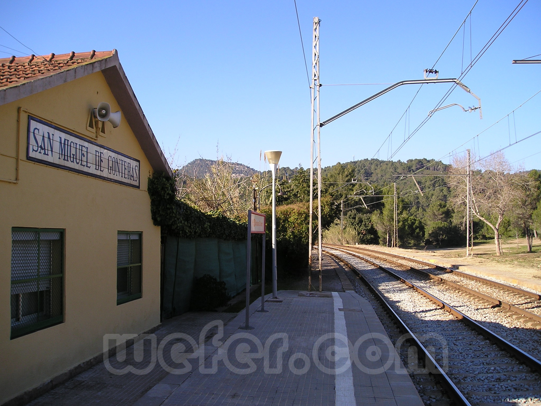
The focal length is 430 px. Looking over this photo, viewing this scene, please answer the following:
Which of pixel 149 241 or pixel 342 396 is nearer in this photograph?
pixel 342 396

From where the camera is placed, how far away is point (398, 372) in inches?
260

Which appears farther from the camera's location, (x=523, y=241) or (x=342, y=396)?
(x=523, y=241)

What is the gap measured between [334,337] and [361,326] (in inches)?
57.0

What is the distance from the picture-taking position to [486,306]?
13.0 metres

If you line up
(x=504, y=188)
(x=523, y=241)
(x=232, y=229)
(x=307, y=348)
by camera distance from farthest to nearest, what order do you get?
1. (x=523, y=241)
2. (x=504, y=188)
3. (x=232, y=229)
4. (x=307, y=348)

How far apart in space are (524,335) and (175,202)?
8.17 m

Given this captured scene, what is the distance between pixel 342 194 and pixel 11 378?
7075 centimetres

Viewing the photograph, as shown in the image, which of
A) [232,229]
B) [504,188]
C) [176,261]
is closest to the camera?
[176,261]

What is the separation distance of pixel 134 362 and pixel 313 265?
2123 centimetres

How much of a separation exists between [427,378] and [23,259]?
6.13m

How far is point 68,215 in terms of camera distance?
6145 millimetres

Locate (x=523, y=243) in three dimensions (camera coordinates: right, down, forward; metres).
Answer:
(37.09, 5.87, 63.28)

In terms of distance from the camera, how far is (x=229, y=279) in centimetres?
1407

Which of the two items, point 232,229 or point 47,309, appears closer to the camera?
point 47,309

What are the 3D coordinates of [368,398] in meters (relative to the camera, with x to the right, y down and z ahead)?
(1.28, 2.55, 5.62)

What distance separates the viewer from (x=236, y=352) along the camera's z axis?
25.1 feet

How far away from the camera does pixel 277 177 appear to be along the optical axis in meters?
38.8

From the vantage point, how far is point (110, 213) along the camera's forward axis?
7.38 metres

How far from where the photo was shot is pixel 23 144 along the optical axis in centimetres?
527

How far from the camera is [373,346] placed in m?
8.10

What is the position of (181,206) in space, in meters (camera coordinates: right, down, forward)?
(-2.04, 0.08, 9.95)

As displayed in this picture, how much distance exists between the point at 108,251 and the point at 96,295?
0.77 meters
